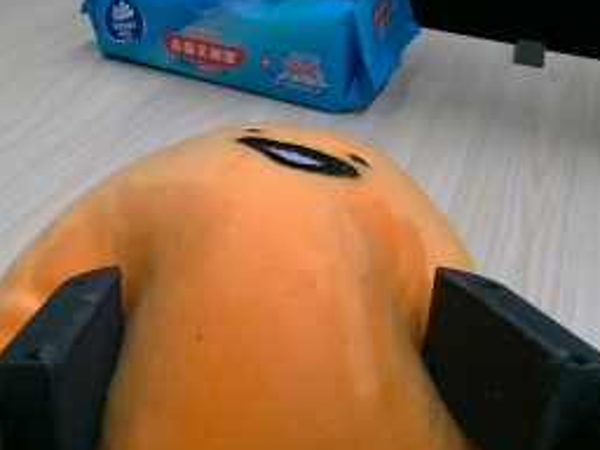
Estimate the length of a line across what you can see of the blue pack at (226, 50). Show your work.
True span ≈ 20.9 cm
Endpoints: (101, 50), (401, 50)
Span in the image = 401 − 101 = 300 px
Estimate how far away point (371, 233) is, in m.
0.096
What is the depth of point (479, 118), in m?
0.322
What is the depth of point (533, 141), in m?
0.304
